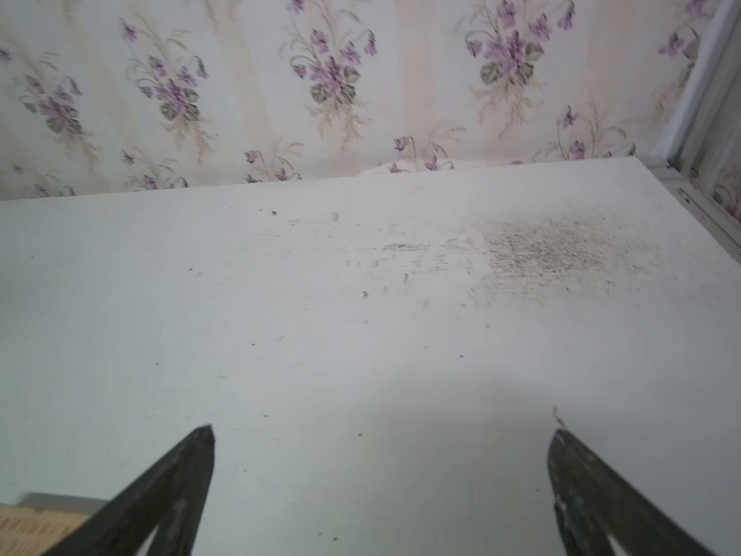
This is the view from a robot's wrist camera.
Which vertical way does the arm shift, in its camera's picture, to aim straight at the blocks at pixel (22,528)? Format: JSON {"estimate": "down"}
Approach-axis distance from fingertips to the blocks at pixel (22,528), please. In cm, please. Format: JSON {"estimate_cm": 4.1}
